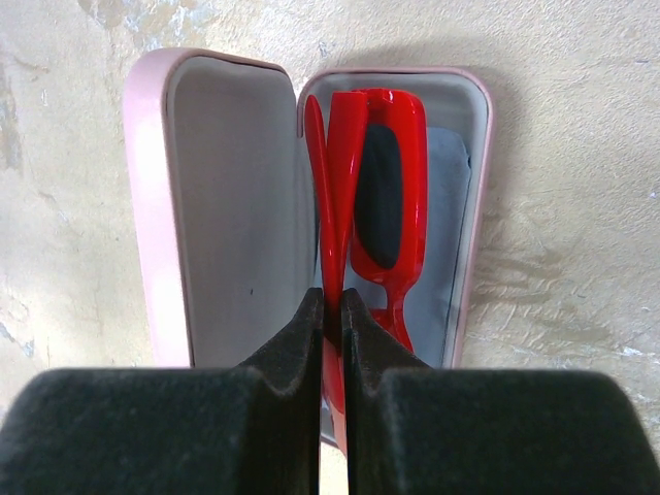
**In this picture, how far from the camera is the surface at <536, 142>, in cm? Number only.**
13.0

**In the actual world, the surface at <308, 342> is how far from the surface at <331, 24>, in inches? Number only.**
4.7

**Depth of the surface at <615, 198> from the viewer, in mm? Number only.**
124

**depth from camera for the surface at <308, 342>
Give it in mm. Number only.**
93

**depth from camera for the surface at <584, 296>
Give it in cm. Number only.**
13.6

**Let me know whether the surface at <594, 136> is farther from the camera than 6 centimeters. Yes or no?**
Yes

